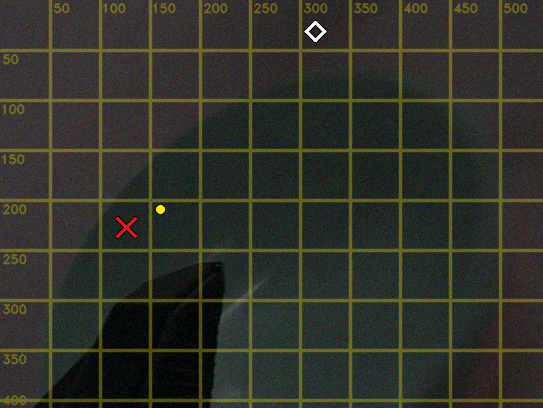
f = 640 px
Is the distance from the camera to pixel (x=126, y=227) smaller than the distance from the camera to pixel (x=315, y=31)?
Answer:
Yes
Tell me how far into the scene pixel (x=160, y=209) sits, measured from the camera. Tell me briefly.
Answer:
Around 237 millimeters.
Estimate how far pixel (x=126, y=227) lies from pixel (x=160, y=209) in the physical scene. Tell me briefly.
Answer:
Around 14 millimeters.
